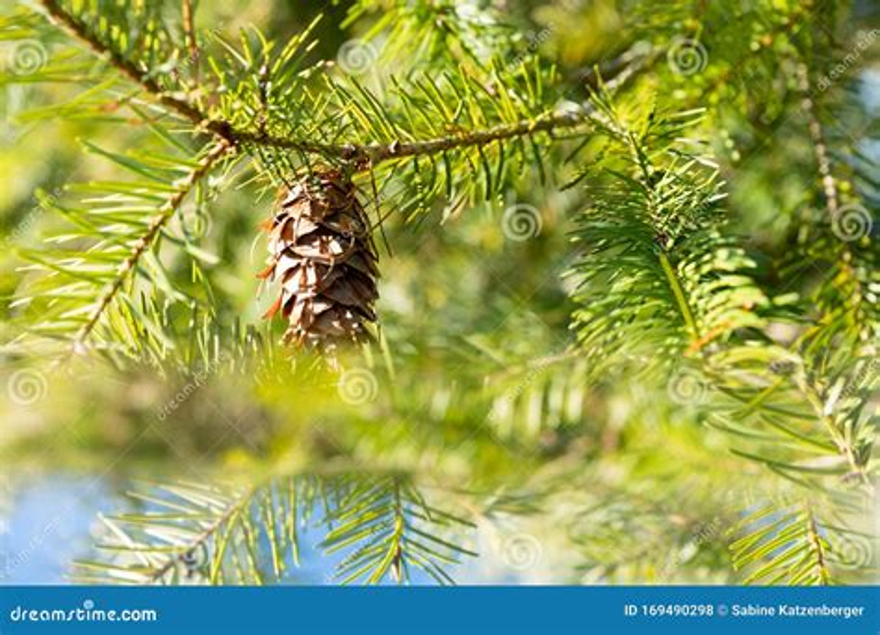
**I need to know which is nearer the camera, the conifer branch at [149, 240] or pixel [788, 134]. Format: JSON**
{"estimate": "conifer branch at [149, 240]"}

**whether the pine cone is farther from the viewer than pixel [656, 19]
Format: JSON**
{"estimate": false}

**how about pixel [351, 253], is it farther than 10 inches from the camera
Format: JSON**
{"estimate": true}

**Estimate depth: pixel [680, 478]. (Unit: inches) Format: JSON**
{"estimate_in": 31}

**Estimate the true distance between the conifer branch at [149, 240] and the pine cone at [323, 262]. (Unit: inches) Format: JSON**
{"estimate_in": 3}

